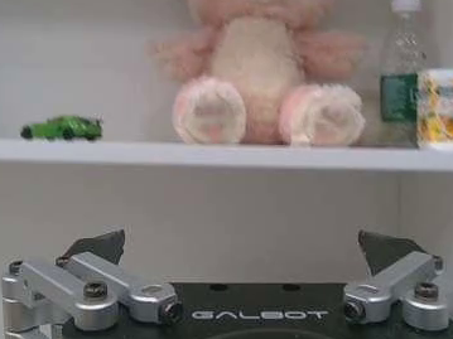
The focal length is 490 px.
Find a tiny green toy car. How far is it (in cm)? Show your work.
Location: (66, 126)
Opposite edges: (23, 127), (101, 128)
Size in the image = sqrt((101 - 23)**2 + (128 - 127)**2) = 78 px
Physical size ~ 7.7 cm
Distance from the camera = focal length * physical size / size in the image = 490 * 7.7 / 78 = 48.4 cm
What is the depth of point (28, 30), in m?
0.685
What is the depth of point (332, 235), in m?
0.679
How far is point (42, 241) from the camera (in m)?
0.676
